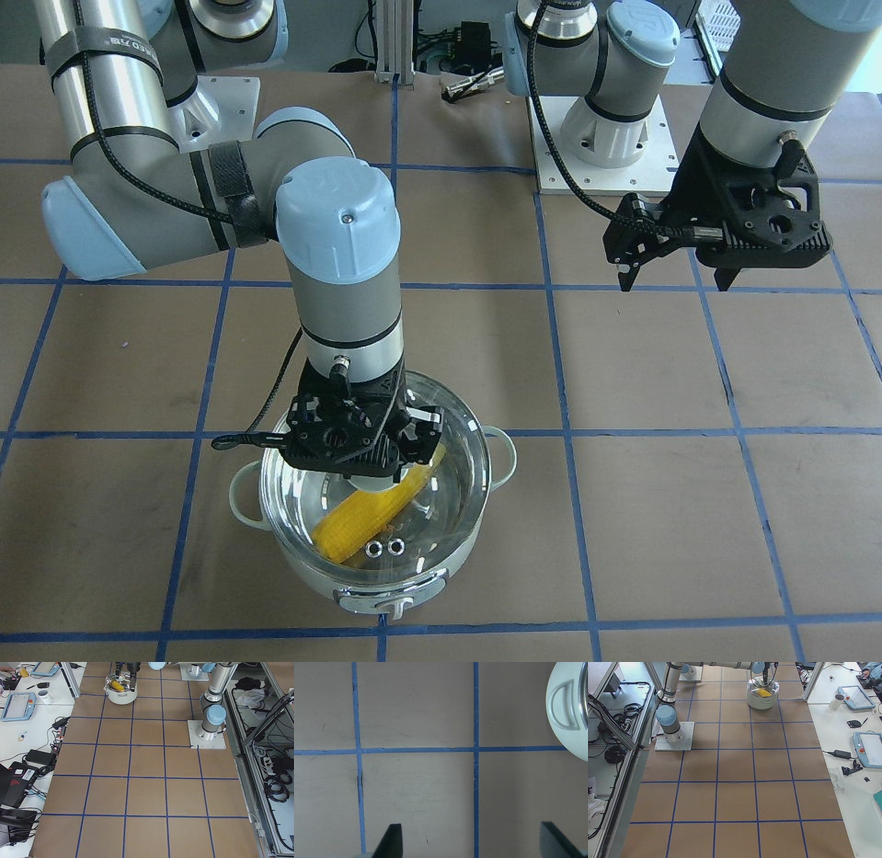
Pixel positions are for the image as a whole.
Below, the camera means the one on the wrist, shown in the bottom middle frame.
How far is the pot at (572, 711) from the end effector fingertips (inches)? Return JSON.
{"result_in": 9.8}
